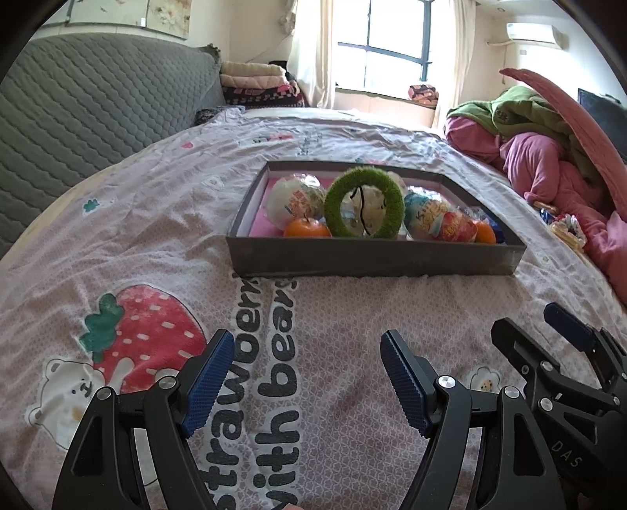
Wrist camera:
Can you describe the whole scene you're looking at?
I'm looking at a bed covered with a printed sheet, in a bright room with a window and pale curtains. An open tray of assorted items sits on the bed, with rumpled covers off to the right and folded fabric stacked towards the back. Black gripper fingers with blue pads are visible in the foreground.
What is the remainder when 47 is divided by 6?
The remainder is 5, because 6 times 7 is 42.
Determine whether the pink strawberry-and-bear sheet at (x=156, y=334) or the shallow grey box at (x=372, y=261) is closer to the camera.
the pink strawberry-and-bear sheet
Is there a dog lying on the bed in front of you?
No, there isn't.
How far back from the lens is pixel (x=152, y=325)? Round it.
0.13 m
I'm trying to tell which is farther from the camera, pixel (x=195, y=112) or pixel (x=296, y=235).
pixel (x=195, y=112)
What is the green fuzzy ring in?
The green fuzzy ring is in the shallow grey box.
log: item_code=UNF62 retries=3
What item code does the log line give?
UNF62
Are the camera and pixel (x=424, y=158) separated by more than 0.2 m? Return a boolean.
true
